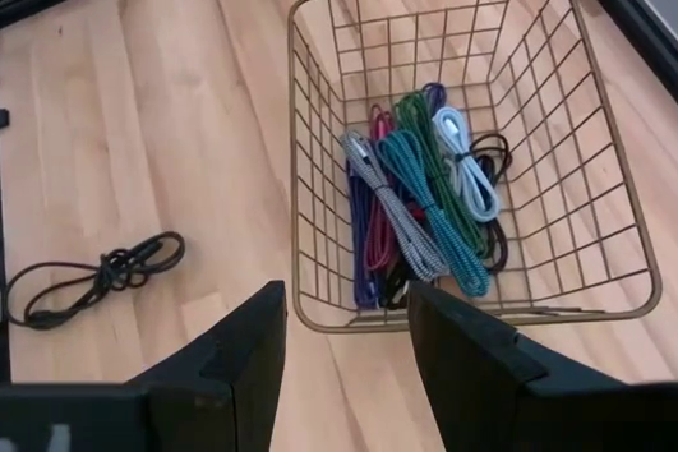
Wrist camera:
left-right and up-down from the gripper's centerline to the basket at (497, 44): right 7.1 inches and up 3.2 inches
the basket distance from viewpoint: 17.0 inches
